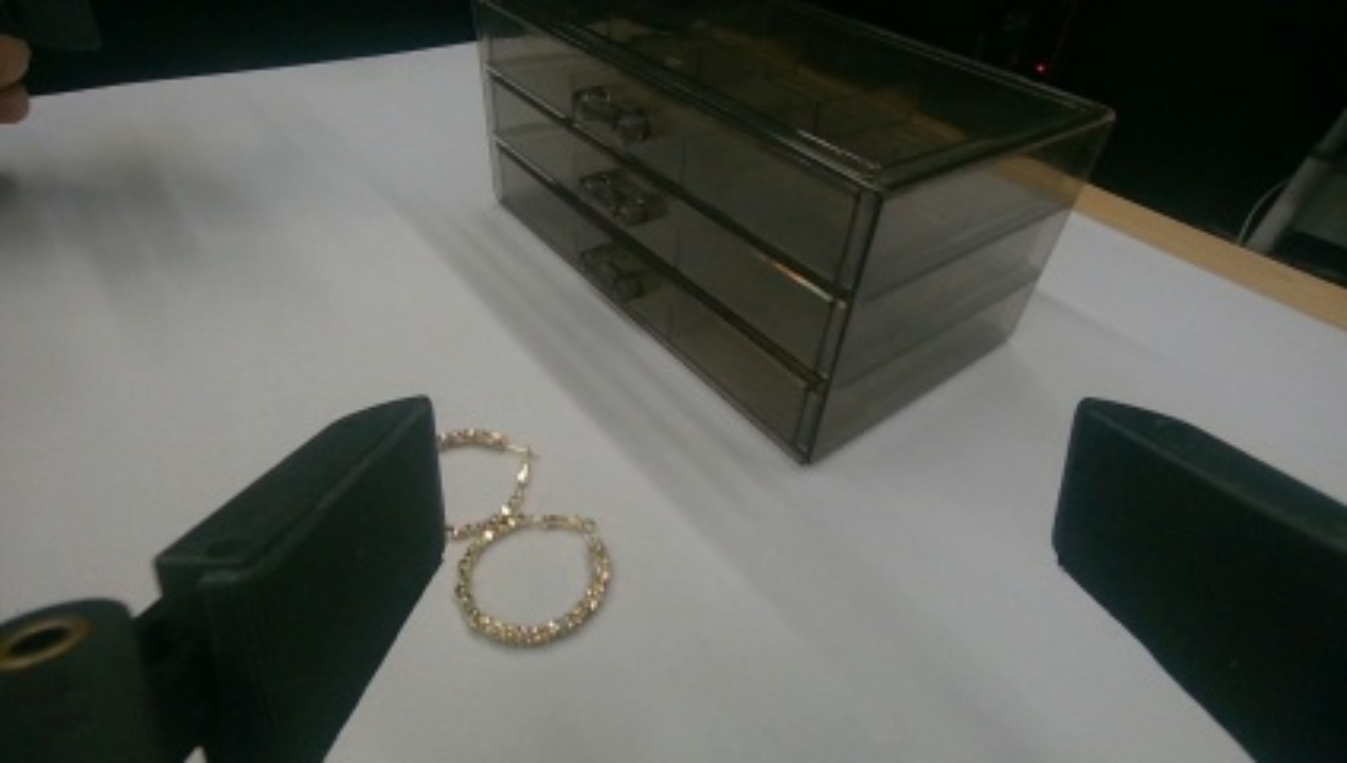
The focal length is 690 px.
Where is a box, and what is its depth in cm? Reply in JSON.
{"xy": [798, 182], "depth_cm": 19.6}
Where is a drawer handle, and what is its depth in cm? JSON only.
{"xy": [595, 106], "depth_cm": 25.3}
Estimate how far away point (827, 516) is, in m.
0.23
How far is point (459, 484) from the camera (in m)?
0.23
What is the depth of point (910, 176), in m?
0.18
